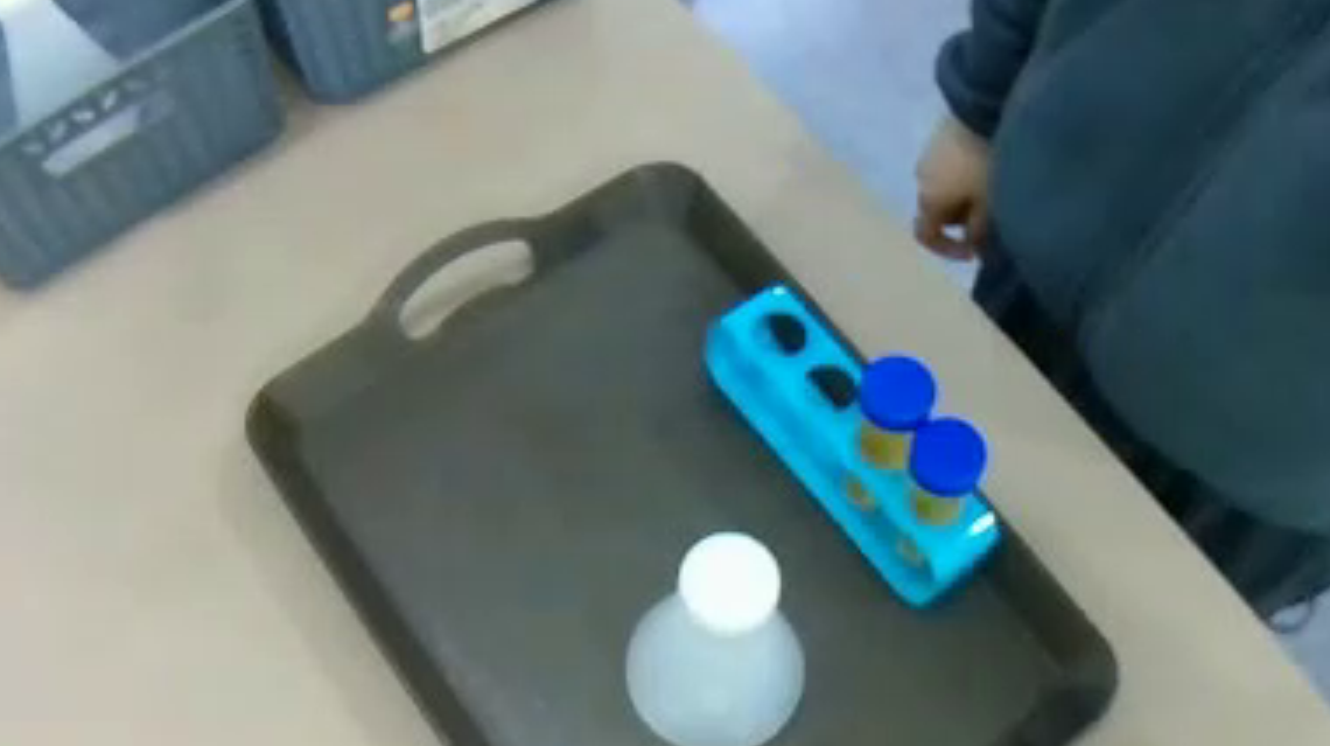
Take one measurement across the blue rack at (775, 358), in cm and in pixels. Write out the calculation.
Real span ≈ 17.4 cm
Edge pixels: (728, 311), (965, 574)
Span in pixels = √((965 - 728)² + (574 - 311)²) = 354 px
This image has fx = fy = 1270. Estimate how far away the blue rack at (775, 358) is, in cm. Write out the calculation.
Depth = focal length · real span / span in pixels = 1270 · 17.4 / 354 = 62.4 cm
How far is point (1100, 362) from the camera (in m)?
0.679
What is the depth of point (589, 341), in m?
0.679
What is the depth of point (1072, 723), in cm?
59.8
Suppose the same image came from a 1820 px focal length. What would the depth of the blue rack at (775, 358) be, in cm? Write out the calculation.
Depth = focal length · real span / span in pixels = 1820 · 17.4 / 354 = 89.5 cm
